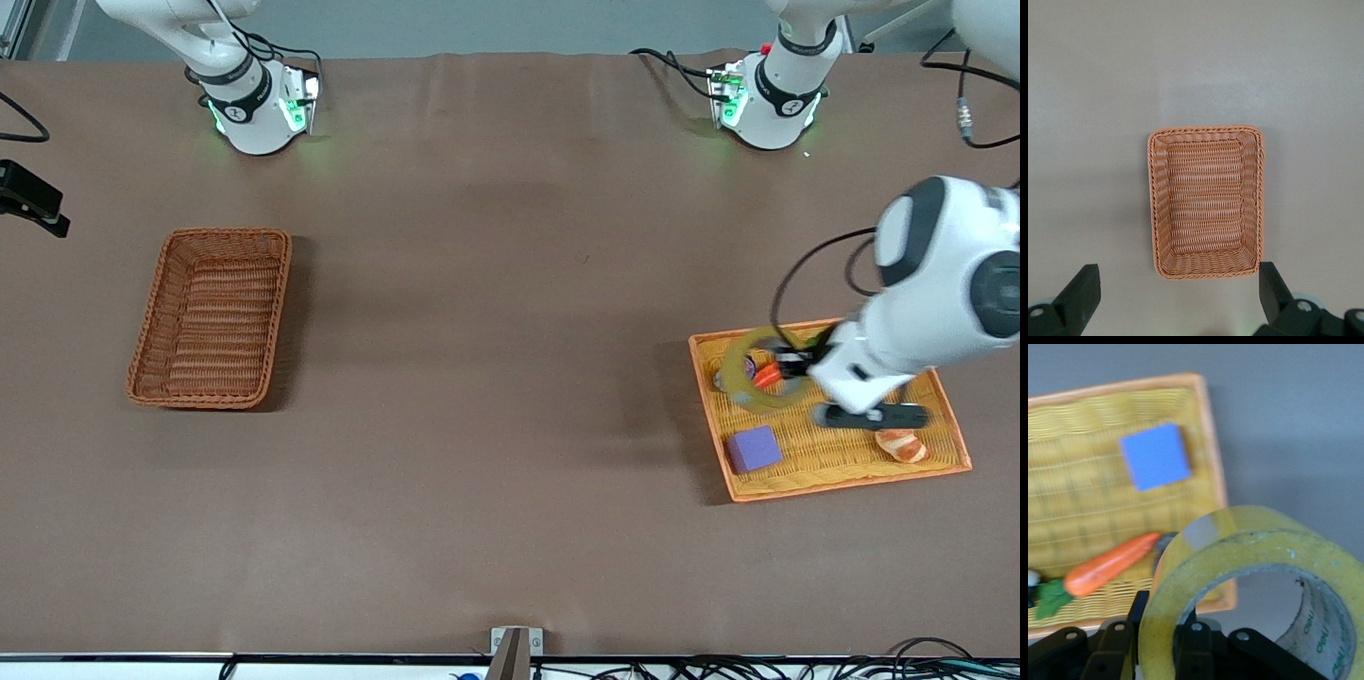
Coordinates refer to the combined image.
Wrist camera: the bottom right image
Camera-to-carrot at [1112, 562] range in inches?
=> 14.2
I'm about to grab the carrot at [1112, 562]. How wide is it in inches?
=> 1.4
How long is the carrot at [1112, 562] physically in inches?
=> 5.7
